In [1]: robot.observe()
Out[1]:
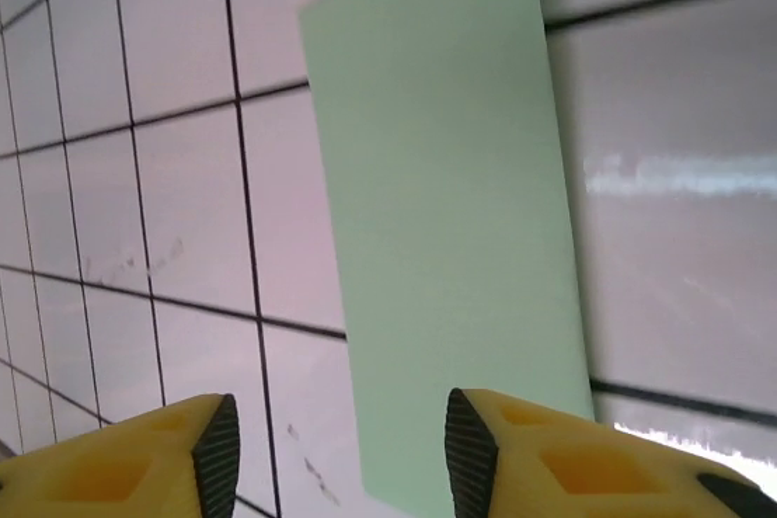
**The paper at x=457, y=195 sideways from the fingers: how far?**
right 38 millimeters

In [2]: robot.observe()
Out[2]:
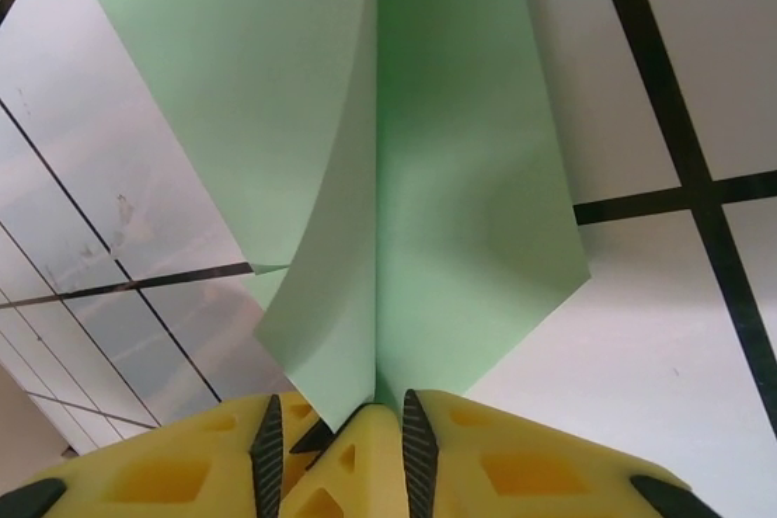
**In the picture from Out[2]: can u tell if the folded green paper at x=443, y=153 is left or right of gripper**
right

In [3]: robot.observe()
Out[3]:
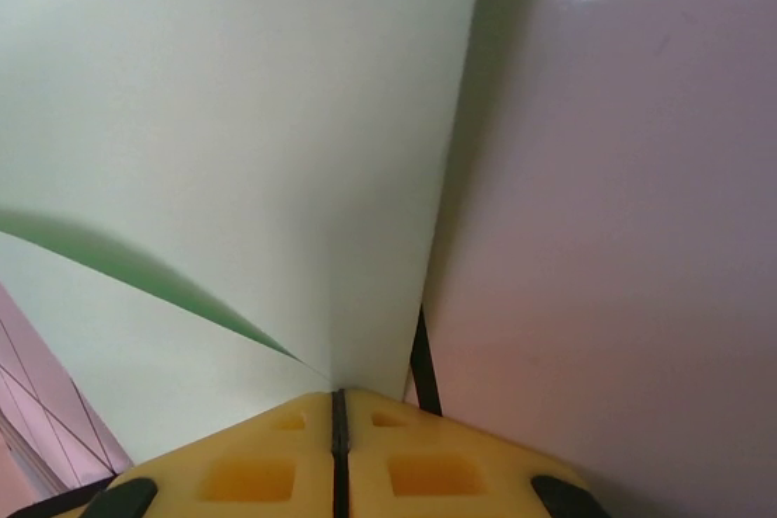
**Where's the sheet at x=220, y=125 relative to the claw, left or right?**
left

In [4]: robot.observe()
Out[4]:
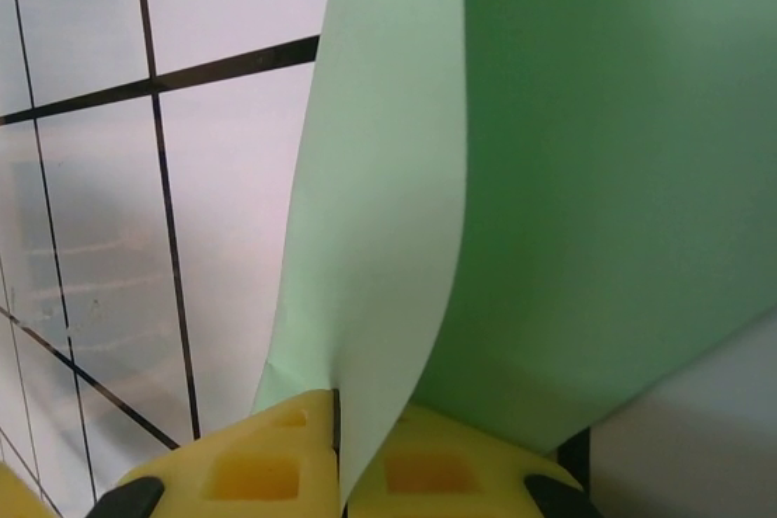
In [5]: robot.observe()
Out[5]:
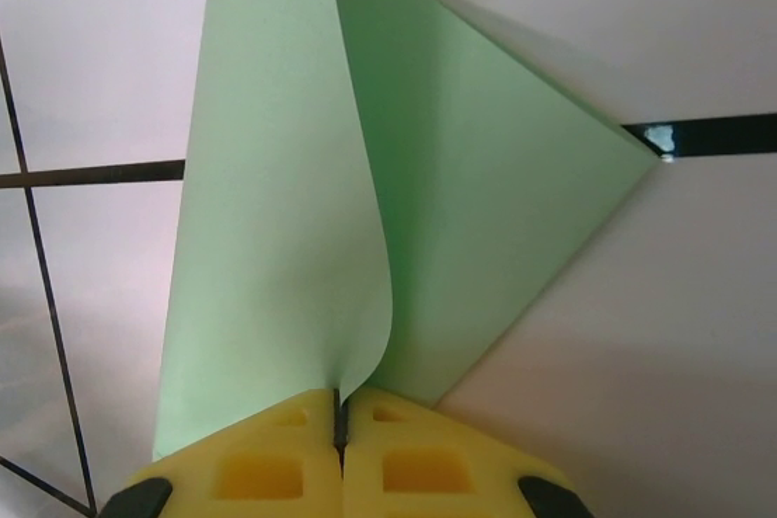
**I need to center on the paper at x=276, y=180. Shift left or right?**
left

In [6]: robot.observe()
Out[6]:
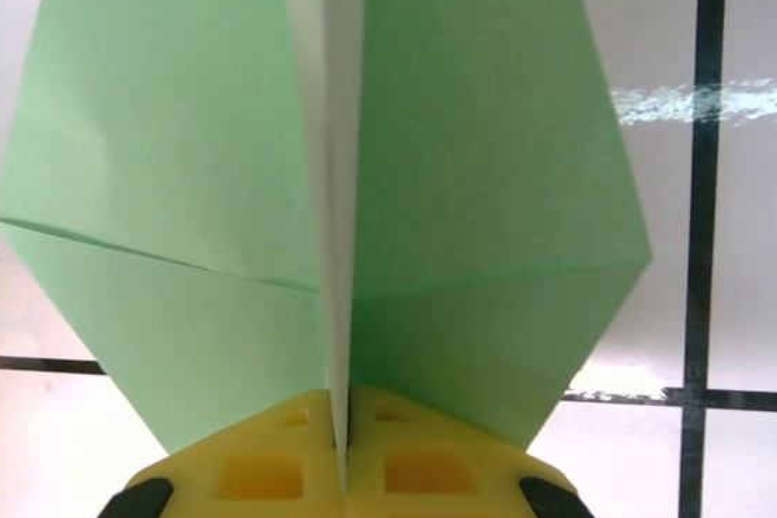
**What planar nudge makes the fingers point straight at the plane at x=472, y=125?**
right 19 millimeters and up 47 millimeters

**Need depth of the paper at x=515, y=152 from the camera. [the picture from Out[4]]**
62 millimeters

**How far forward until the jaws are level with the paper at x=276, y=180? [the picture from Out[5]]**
11 millimeters

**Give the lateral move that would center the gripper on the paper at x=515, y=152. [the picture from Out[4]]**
right 19 millimeters

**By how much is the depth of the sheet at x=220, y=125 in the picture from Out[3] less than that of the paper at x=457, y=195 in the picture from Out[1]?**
96 millimeters

